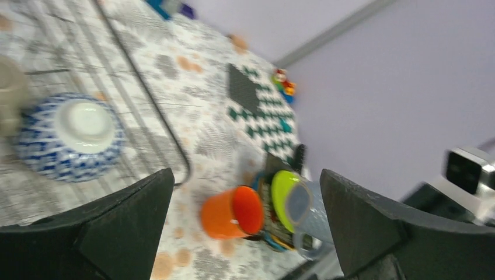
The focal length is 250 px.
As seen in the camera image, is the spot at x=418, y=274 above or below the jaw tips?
The spot at x=418, y=274 appears below the jaw tips in the camera image.
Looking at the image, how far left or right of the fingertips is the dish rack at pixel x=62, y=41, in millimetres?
Just about 281 mm left.
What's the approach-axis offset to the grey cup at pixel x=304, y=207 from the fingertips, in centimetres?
2.9 cm ahead.
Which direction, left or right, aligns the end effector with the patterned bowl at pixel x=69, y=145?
Should be left.
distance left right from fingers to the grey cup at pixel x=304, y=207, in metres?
Roughly 0.058 m right.
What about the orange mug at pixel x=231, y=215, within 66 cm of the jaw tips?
Yes
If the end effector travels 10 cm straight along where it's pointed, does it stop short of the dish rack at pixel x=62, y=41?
Yes
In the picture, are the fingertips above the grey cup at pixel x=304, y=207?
Yes.
